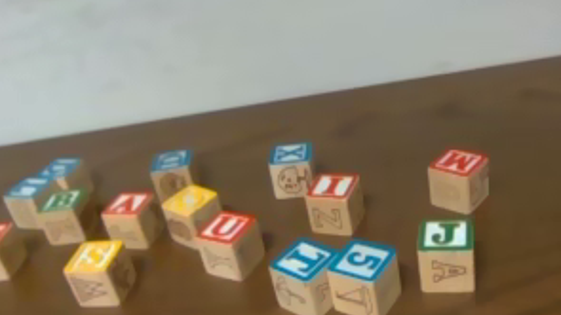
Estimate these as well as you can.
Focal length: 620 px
Operator: Making a two-panel strip of the yellow-faced cube seen at (101,274) and the butterfly cube seen at (299,266) arranged as they are in the photo, which panel goes on the left, the yellow-faced cube seen at (101,274) or the butterfly cube seen at (299,266)?
Robot: the yellow-faced cube
Operator: Which direction would be a mistaken instruction for sliding from the butterfly cube seen at (299,266) over to the yellow-faced cube seen at (101,274) in this image, left or right?
Robot: right
